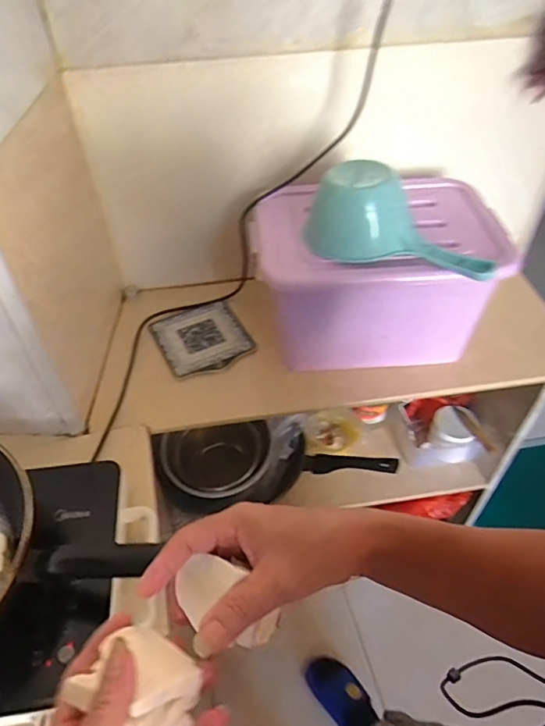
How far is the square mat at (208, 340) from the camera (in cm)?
90.6
